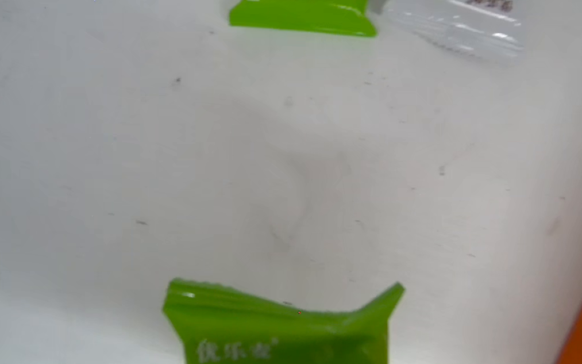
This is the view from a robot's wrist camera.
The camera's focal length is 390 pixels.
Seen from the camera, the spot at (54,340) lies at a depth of 0.145 m.
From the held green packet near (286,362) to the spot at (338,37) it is 0.120 m.
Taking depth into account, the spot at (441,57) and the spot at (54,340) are 0.181 m apart.
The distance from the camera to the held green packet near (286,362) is 0.073 m.
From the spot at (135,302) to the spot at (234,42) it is 0.101 m.
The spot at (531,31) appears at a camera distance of 0.158 m.
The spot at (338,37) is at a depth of 0.156 m.
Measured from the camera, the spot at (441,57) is 0.156 m away.
